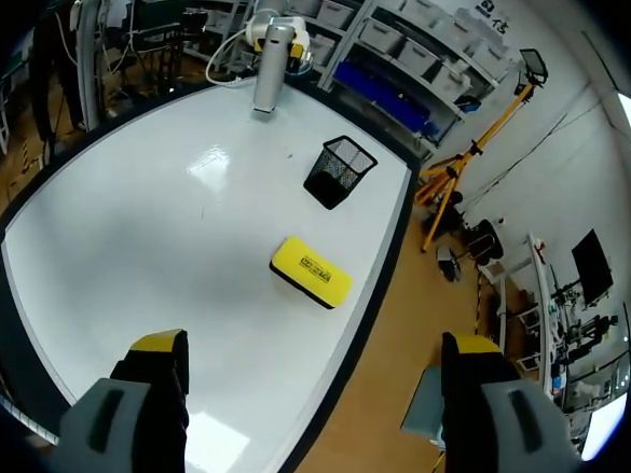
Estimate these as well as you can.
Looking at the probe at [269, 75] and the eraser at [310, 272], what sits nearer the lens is the eraser.
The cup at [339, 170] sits 34 cm from the camera.
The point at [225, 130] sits 40 cm from the camera.
